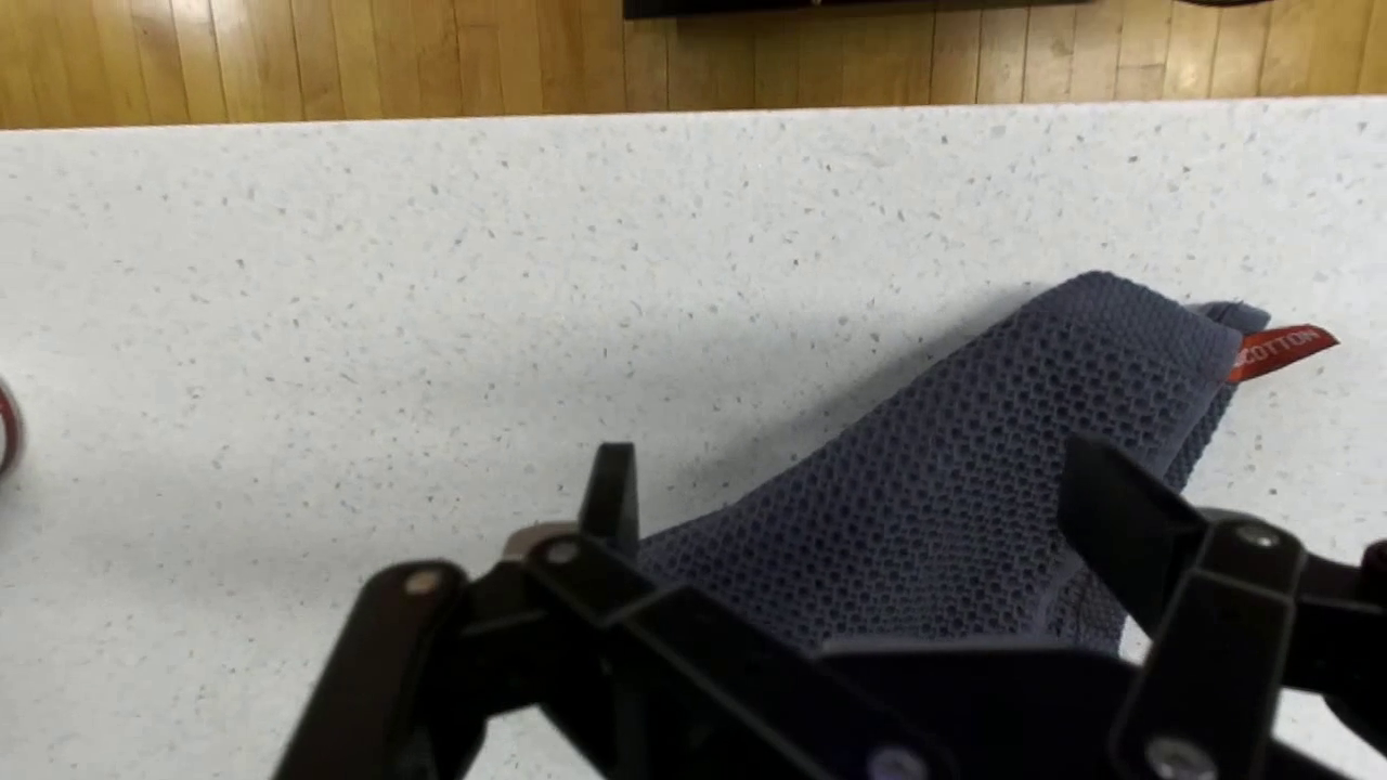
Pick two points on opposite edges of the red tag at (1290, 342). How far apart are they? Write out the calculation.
Actual span ≈ 2.9 cm
Endpoints: (1235, 361), (1326, 331)
Apparent span = √((1326 - 1235)² + (361 - 331)²) = 96 px
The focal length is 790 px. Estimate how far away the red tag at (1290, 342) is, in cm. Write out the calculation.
Distance = focal length × actual span / apparent span = 790 × 2.9 / 96 = 23.9 cm
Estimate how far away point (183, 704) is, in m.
0.334
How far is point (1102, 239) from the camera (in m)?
0.255
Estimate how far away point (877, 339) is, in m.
0.269
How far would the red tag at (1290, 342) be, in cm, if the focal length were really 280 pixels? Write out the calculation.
Distance = focal length × actual span / apparent span = 280 × 2.9 / 96 = 8.5 cm
